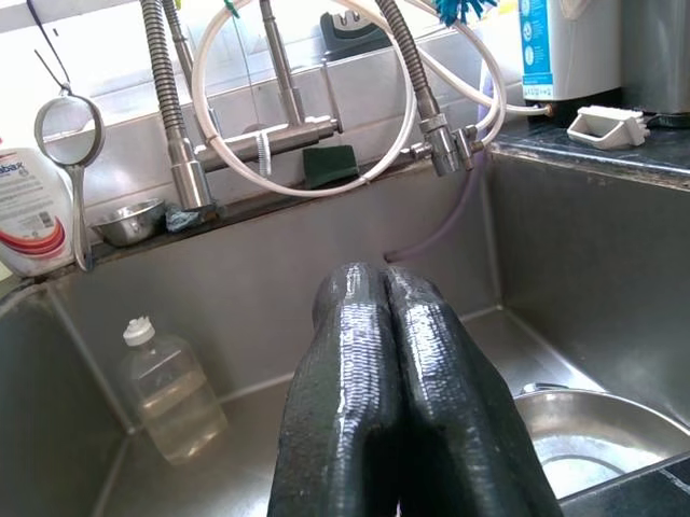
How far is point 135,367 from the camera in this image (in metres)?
0.445

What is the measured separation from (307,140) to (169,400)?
0.330 metres

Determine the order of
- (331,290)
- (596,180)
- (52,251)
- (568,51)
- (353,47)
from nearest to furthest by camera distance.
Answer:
1. (331,290)
2. (596,180)
3. (568,51)
4. (52,251)
5. (353,47)

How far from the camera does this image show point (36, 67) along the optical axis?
499 millimetres

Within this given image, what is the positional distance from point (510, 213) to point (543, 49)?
6.99 inches

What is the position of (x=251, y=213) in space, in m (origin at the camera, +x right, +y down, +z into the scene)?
(-0.112, -0.049, 0.499)

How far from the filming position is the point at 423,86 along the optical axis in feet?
1.237

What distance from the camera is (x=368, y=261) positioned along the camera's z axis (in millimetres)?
541

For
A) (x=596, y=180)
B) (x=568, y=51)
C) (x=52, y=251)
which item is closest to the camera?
(x=596, y=180)

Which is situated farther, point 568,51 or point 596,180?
point 568,51

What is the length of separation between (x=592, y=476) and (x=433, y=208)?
319 mm

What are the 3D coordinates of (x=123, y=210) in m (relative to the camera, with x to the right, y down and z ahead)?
(-0.271, -0.055, 0.515)

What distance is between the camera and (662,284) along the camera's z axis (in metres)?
0.311

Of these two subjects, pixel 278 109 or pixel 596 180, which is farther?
pixel 278 109

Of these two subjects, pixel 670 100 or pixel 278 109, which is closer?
pixel 670 100

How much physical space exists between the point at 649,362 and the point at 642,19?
0.297 metres

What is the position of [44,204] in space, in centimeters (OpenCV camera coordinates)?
(-33.0, -5.7, 46.3)

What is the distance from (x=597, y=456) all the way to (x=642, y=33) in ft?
1.223

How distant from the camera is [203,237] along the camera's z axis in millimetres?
492

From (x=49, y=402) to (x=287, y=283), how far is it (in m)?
0.272

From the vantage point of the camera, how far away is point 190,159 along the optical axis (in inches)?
12.13

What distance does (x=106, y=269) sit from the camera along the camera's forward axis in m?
0.485

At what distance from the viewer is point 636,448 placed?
1.152ft
